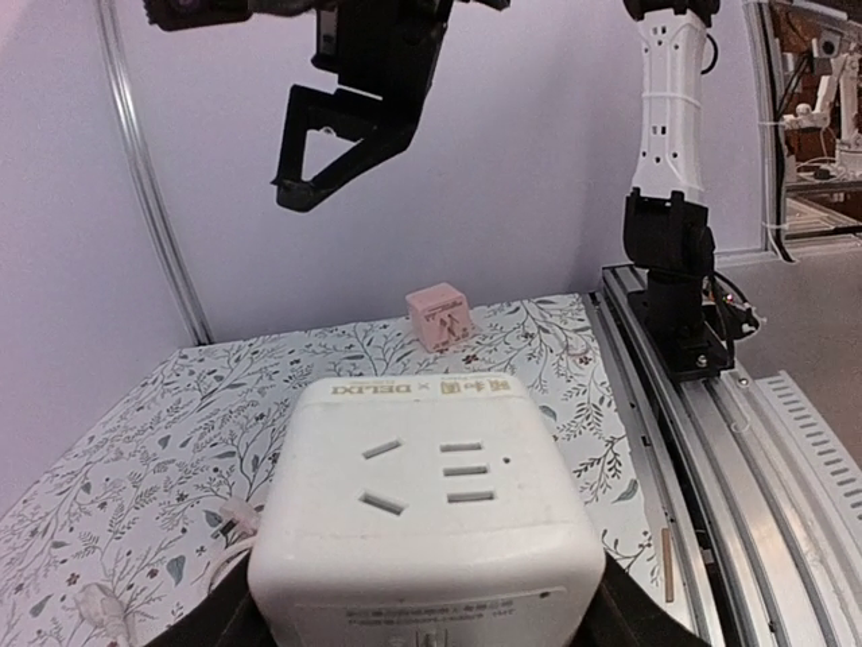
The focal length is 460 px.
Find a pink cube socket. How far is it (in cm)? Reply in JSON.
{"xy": [438, 309], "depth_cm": 53.2}
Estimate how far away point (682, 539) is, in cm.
23.7
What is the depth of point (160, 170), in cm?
70.6
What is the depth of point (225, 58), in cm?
60.5
